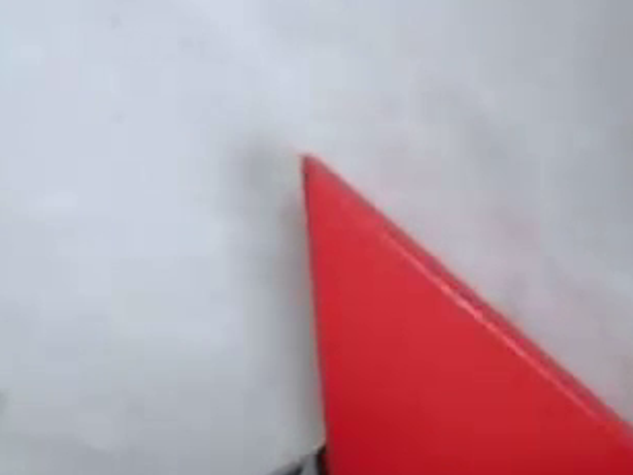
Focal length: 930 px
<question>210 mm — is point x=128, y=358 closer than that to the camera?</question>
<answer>Yes</answer>
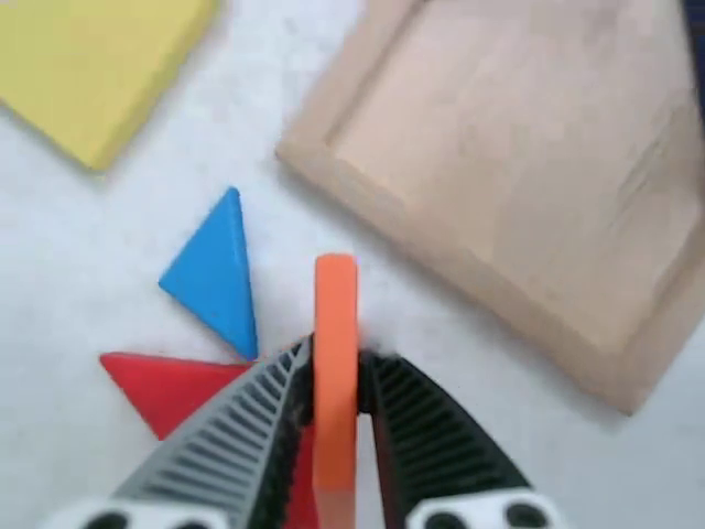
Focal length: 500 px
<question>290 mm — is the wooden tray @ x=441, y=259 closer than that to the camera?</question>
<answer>Yes</answer>
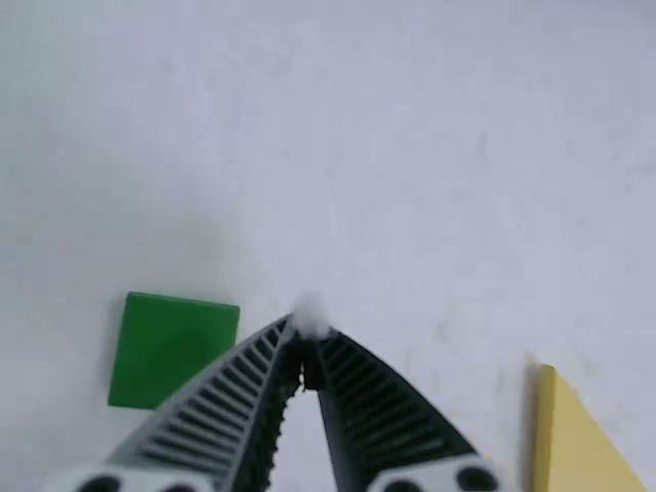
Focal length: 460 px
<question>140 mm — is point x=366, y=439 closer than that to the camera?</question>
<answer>Yes</answer>
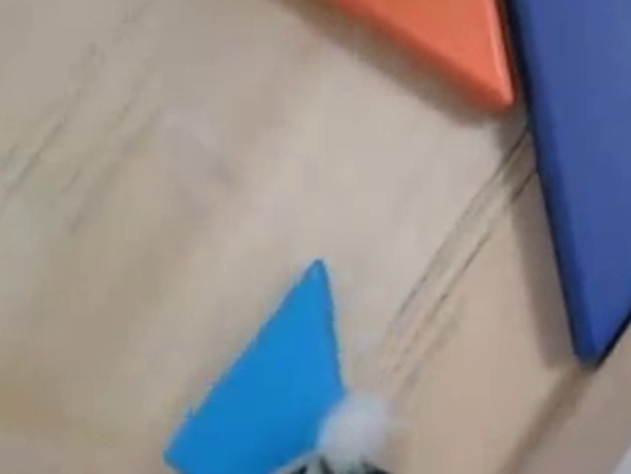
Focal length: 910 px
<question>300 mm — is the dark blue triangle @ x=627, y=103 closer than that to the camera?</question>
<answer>Yes</answer>
